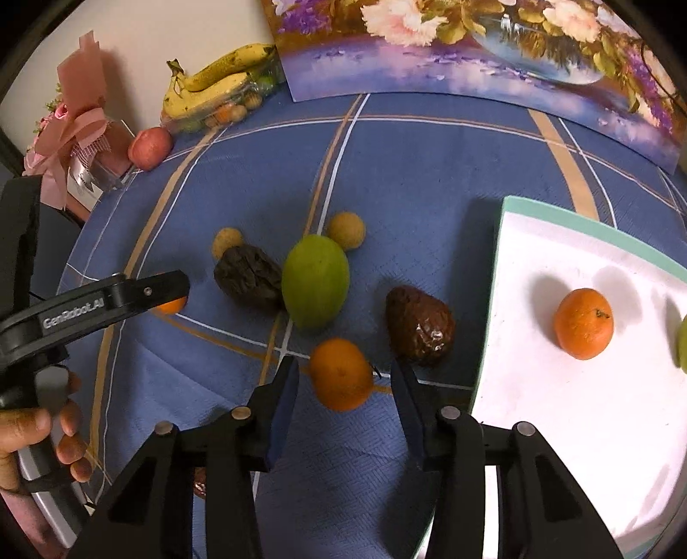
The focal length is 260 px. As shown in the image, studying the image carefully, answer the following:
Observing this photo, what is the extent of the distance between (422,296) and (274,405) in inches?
3.20

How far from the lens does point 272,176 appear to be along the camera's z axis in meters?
0.21

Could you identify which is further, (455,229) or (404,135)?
(404,135)

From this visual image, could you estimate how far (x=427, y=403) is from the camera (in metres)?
0.08

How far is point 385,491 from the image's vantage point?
0.11 meters

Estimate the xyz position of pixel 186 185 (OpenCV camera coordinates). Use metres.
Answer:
(-0.183, -0.129, 0.253)

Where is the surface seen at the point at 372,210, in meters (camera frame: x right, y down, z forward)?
(0.021, -0.058, 0.171)

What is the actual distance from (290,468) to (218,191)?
0.24 m

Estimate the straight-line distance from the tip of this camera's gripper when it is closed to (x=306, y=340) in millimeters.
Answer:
33

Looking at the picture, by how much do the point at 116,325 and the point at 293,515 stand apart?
25.3 centimetres

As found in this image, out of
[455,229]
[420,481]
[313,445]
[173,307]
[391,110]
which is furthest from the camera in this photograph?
[391,110]

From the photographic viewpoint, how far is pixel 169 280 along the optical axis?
0.483 ft

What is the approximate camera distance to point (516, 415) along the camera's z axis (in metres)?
0.10

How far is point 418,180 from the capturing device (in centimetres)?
17.2

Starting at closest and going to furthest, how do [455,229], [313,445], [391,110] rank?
[313,445]
[455,229]
[391,110]

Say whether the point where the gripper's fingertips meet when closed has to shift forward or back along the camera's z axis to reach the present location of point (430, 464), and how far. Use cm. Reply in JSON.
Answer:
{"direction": "back", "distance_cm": 6.8}

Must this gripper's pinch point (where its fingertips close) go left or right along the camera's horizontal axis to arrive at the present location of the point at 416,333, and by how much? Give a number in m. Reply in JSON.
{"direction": "right", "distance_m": 0.032}

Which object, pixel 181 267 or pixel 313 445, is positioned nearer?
pixel 313 445

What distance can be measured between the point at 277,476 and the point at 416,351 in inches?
4.27

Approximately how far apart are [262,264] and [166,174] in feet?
0.94

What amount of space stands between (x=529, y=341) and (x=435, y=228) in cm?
8.9

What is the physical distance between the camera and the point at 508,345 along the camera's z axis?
120mm

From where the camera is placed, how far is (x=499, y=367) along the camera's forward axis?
0.12 meters

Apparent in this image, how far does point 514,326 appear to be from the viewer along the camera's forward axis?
0.12 meters

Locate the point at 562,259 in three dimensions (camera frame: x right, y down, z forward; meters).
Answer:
(0.142, -0.023, 0.125)

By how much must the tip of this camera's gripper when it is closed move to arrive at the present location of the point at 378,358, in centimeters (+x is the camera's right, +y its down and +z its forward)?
(1.8, -0.3, 0.9)

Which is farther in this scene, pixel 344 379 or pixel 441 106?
pixel 441 106
